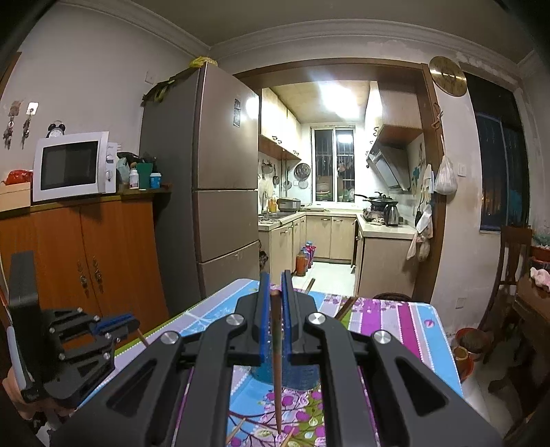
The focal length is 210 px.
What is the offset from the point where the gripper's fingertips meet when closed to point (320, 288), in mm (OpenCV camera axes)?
(520, 679, 2250)

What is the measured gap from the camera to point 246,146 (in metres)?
1.24

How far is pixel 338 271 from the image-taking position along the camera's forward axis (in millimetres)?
2884

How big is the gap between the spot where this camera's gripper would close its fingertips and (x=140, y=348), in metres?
0.51

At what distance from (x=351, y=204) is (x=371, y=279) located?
2.06 m

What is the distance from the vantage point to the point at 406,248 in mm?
1477

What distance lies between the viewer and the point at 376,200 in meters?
2.09

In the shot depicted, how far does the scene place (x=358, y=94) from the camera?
2089mm

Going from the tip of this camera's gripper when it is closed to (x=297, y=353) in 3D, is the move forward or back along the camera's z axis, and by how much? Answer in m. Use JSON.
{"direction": "back", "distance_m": 0.064}

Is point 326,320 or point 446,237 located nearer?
point 326,320

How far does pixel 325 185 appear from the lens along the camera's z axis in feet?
11.77

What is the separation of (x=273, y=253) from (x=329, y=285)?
0.92 m

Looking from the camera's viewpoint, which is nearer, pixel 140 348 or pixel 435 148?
pixel 140 348

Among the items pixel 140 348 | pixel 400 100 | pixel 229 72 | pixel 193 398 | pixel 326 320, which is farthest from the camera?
pixel 229 72

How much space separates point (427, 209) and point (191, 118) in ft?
5.28

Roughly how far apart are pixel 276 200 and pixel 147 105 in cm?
235.3

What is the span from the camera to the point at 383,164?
7.359 feet

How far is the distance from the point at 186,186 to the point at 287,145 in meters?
2.11

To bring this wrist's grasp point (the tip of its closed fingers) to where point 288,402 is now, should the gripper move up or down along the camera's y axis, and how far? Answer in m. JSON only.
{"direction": "down", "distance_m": 0.286}

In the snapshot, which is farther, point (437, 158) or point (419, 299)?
point (419, 299)

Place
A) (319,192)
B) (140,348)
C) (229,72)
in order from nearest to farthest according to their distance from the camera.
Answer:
(140,348), (229,72), (319,192)

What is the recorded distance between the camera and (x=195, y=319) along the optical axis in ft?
1.82

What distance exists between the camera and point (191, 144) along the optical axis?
35.59 inches

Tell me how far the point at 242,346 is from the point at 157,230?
1236 millimetres

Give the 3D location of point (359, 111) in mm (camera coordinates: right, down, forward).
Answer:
(1232, -1724, 2613)

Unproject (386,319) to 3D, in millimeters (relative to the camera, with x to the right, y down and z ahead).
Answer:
(331, 277, 531)

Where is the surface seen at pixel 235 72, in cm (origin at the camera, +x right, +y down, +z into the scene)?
(-35.5, -135.4, 145.2)
